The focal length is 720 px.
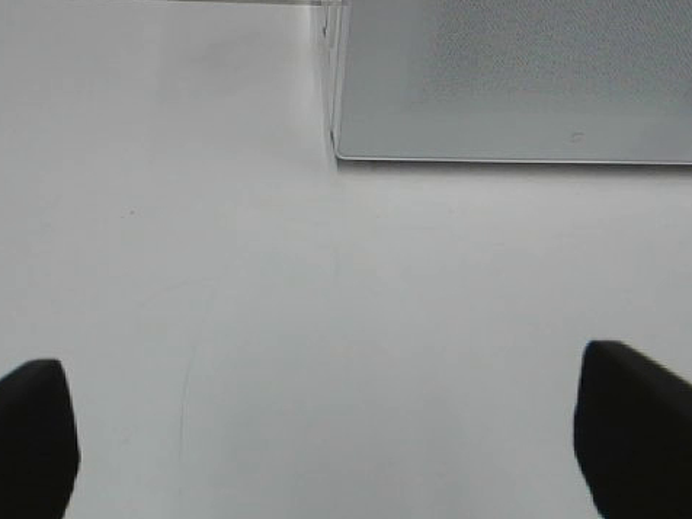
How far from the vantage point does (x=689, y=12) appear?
1.485ft

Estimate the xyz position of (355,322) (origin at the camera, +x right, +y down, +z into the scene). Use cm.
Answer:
(0.6, 3.9, 44.7)

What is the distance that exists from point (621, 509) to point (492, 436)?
29.9 cm

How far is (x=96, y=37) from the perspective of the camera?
63.7 centimetres

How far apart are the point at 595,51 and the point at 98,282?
13.85 inches

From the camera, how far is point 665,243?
20.13 inches

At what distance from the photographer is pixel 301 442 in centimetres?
39.0

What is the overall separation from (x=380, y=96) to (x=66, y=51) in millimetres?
306

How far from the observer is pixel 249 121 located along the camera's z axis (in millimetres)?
573

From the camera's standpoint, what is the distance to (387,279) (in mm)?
472

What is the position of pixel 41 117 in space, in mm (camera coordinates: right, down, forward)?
(-238, -111, 558)

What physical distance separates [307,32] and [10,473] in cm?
61.5

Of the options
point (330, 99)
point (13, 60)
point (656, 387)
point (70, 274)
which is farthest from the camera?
point (13, 60)

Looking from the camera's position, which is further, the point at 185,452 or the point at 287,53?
the point at 287,53

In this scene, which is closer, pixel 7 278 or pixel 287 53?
pixel 7 278

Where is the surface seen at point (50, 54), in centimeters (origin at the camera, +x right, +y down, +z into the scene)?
(-25.5, -17.7, 61.5)

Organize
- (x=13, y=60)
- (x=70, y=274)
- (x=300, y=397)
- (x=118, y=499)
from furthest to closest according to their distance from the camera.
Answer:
(x=13, y=60) → (x=70, y=274) → (x=300, y=397) → (x=118, y=499)

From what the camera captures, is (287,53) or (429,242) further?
(287,53)

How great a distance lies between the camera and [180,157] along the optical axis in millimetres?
538

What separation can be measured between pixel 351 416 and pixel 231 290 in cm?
11.6

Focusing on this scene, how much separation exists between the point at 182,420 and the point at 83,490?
60 millimetres

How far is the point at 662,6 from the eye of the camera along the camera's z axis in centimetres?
44.9

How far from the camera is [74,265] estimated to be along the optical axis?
0.461 metres
